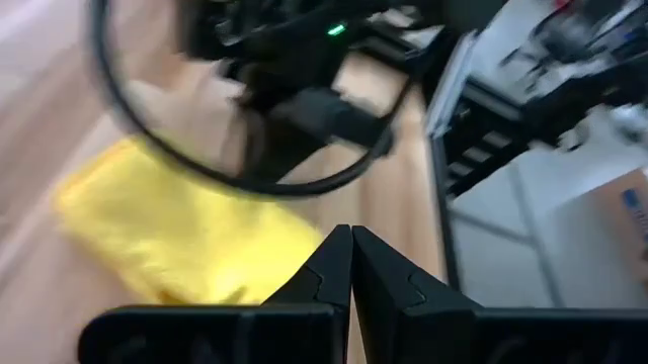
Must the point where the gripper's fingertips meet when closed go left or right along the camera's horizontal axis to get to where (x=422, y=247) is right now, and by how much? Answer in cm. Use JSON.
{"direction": "right", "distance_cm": 8.5}

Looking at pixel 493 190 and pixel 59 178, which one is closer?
pixel 59 178

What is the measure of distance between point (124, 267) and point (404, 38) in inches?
18.39

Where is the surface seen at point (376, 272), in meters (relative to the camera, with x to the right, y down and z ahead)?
(0.011, 0.019, 0.072)

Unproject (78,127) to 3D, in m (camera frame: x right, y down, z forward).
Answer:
(-0.181, -0.042, 0.238)

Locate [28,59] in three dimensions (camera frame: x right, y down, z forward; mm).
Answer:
(-228, -97, 249)

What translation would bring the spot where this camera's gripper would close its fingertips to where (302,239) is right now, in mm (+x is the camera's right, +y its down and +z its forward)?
(-29, 23, 147)

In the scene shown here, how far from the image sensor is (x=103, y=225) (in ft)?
0.650

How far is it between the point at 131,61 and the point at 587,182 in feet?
10.955

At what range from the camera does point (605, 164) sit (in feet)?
10.042

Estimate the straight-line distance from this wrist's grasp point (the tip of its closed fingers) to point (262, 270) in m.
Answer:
0.137

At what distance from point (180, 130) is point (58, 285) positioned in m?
0.139

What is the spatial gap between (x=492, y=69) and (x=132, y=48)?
335.4cm

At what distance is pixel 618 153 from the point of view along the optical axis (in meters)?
3.337

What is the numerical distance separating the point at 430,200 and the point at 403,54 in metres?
0.238

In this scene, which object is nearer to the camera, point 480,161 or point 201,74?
point 201,74

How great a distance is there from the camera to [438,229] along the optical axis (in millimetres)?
344

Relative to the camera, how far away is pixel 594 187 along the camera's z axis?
2.684 m

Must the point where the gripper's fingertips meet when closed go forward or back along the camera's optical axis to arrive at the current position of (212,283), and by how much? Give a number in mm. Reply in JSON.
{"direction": "forward", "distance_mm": 100}

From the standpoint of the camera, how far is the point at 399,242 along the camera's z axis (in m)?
0.312

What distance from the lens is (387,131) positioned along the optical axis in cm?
21.7

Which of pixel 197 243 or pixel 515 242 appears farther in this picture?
pixel 515 242

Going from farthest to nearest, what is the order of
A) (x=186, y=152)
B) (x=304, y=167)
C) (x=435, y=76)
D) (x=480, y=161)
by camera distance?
1. (x=480, y=161)
2. (x=435, y=76)
3. (x=304, y=167)
4. (x=186, y=152)

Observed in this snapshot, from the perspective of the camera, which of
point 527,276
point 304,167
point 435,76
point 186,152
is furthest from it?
point 527,276

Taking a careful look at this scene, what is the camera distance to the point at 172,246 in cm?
21.1

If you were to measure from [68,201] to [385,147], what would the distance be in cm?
19.9

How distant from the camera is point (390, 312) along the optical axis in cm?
6.4
